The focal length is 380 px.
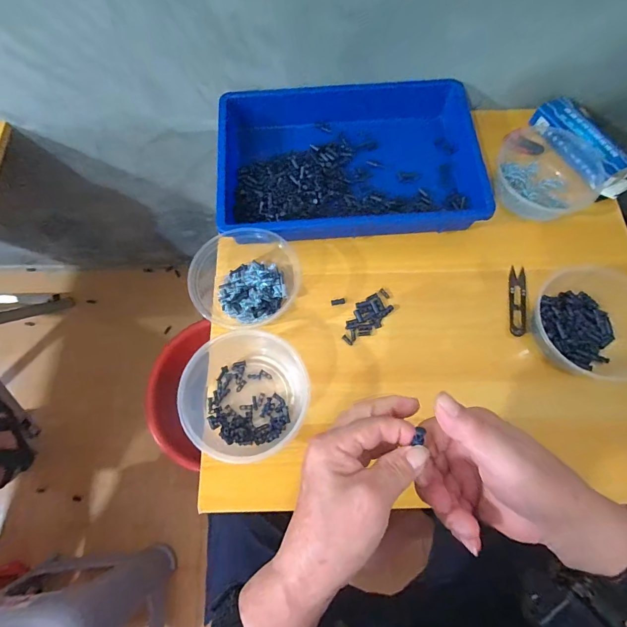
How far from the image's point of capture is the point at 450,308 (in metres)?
0.513

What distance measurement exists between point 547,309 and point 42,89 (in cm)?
82.2

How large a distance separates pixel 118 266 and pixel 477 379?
1053 millimetres

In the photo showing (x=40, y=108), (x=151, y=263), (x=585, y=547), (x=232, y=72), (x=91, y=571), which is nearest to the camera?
(x=585, y=547)

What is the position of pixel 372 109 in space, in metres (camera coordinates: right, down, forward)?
(0.093, -0.319, 0.600)

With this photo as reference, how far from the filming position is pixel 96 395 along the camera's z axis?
107.8cm

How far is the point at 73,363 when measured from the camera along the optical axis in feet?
3.529

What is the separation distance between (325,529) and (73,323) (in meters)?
1.094

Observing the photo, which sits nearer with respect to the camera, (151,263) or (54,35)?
(54,35)

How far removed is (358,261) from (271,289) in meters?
0.130

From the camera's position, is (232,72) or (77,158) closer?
(232,72)

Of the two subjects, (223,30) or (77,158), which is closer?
(223,30)

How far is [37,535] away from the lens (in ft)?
3.105

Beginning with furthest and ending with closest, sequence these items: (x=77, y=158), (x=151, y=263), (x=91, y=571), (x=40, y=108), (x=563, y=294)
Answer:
1. (x=151, y=263)
2. (x=91, y=571)
3. (x=77, y=158)
4. (x=40, y=108)
5. (x=563, y=294)

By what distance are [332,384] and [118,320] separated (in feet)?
2.847

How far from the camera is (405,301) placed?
521 mm

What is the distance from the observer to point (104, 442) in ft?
3.445

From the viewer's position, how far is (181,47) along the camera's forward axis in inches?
21.55

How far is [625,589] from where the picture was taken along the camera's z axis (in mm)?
245

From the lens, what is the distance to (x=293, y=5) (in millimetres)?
525

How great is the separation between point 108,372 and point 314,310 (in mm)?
842

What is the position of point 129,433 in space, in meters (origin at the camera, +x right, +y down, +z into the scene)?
(-0.514, 0.336, 1.070)

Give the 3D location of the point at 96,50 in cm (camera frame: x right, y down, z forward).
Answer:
(-31.4, -38.1, 55.6)
